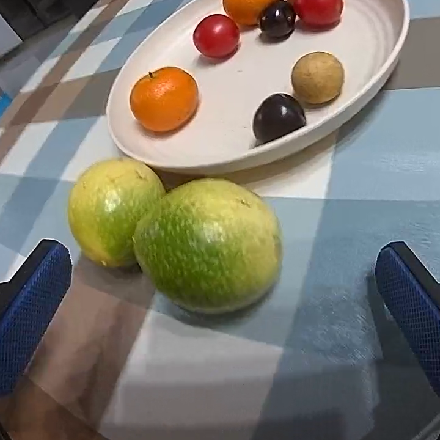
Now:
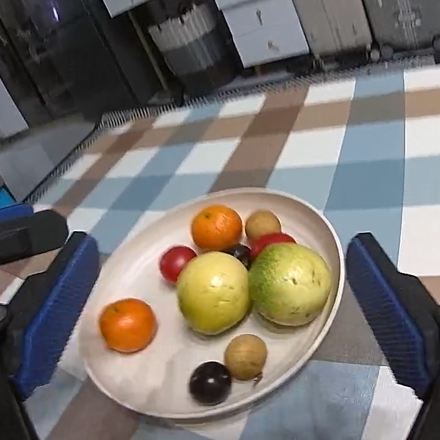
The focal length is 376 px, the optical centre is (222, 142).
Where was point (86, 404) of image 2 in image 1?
hidden
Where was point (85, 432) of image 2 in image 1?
hidden
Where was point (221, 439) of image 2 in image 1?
[306, 194]
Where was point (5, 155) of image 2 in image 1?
[1, 74]
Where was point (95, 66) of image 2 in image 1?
out of view
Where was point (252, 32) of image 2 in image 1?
out of view
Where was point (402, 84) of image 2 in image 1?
out of view
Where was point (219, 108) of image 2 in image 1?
out of view
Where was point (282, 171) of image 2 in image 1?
out of view
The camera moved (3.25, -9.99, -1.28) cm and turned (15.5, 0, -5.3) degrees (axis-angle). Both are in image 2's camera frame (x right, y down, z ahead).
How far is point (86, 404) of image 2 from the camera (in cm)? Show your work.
In image 1: hidden, so can't triangulate
Depth ≈ 20.8 cm
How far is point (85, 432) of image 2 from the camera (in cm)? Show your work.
In image 1: hidden, so can't triangulate
Depth ≈ 18.6 cm
